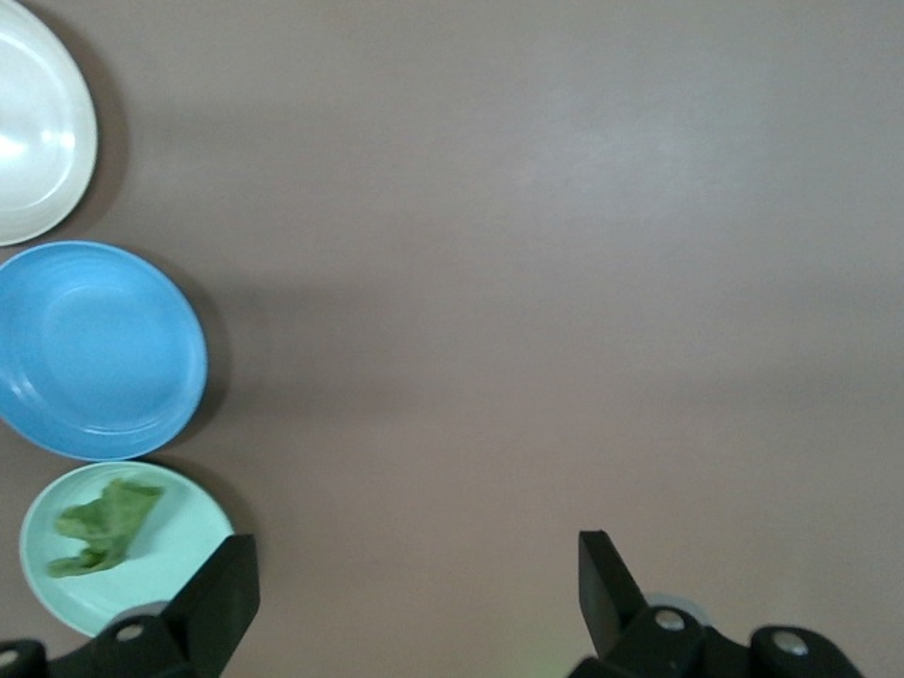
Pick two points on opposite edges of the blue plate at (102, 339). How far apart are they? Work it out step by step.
True size ~ 19.4 cm
Opposite edges: (103, 245), (103, 459)
Size in pixels = 459 - 245 = 214 px
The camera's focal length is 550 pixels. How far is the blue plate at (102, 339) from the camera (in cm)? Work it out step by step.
Depth = focal length * true size / size in pixels = 550 * 19.4 / 214 = 49.9 cm
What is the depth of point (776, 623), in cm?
59.8
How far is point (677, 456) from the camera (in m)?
0.549
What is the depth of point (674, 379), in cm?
53.1
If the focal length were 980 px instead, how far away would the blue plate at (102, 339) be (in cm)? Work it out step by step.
Depth = focal length * true size / size in pixels = 980 * 19.4 / 214 = 88.8 cm
